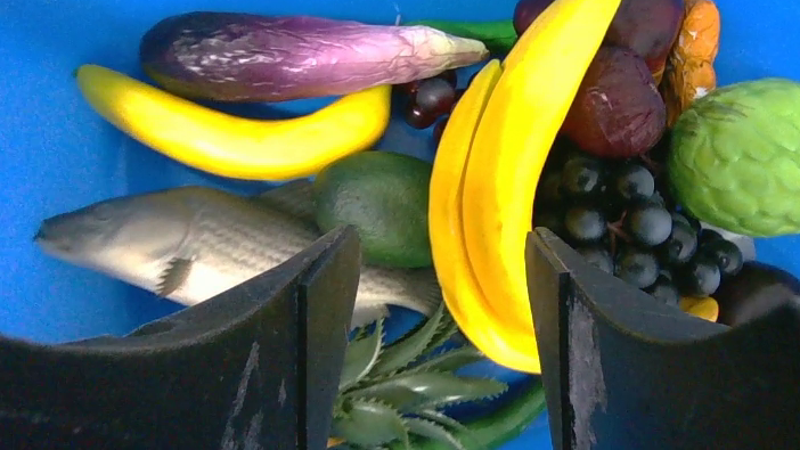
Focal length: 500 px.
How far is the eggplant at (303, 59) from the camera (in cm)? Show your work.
Actual span: about 15.8 cm
Endpoints: (139, 53), (462, 66)
Apparent span = sqrt((462 - 139)^2 + (66 - 53)^2) = 323 px
Distance = focal length * actual span / apparent span = 500 * 15.8 / 323 = 24.5 cm
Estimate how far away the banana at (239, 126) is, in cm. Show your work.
Actual span: about 13.6 cm
Endpoints: (104, 117), (379, 137)
Apparent span = sqrt((379 - 104)^2 + (137 - 117)^2) = 276 px
Distance = focal length * actual span / apparent span = 500 * 13.6 / 276 = 24.6 cm
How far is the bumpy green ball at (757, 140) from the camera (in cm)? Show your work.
Actual span: about 6.7 cm
Endpoints: (750, 81), (769, 236)
Apparent span = sqrt((769 - 750)^2 + (236 - 81)^2) = 156 px
Distance = focal length * actual span / apparent span = 500 * 6.7 / 156 = 21.5 cm
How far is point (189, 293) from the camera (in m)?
0.224
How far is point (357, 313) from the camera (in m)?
0.255
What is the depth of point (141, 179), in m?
0.261
